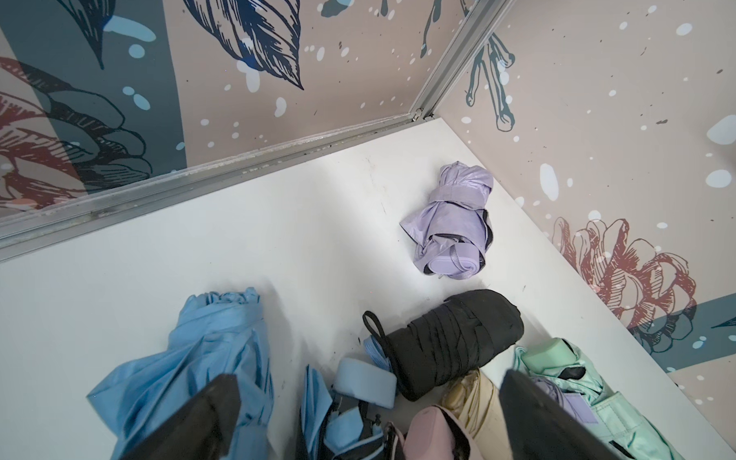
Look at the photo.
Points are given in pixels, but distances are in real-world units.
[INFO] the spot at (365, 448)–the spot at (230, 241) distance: 188 millimeters.
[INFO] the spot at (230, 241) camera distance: 251 millimeters.
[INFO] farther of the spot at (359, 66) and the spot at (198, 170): The spot at (359, 66).
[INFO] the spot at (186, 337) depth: 166 millimeters.
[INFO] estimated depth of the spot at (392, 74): 450 millimeters.
